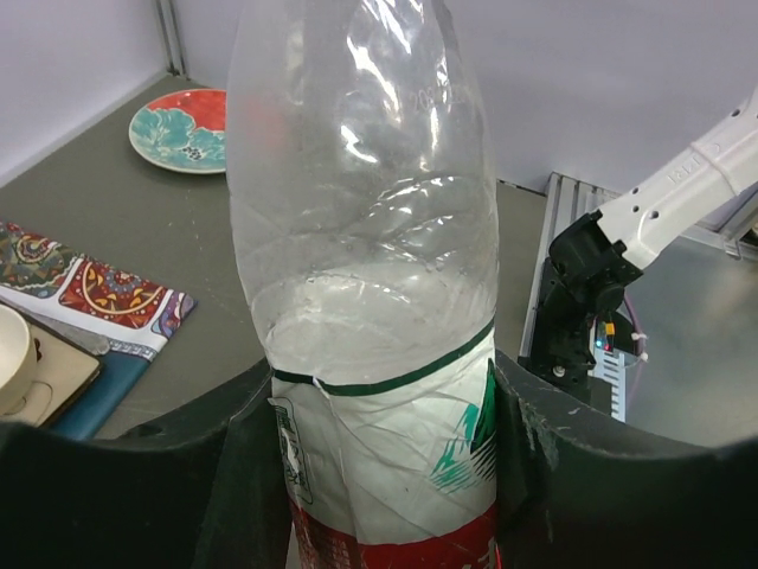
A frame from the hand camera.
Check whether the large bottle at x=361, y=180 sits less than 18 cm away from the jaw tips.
yes
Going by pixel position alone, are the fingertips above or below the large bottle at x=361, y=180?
below
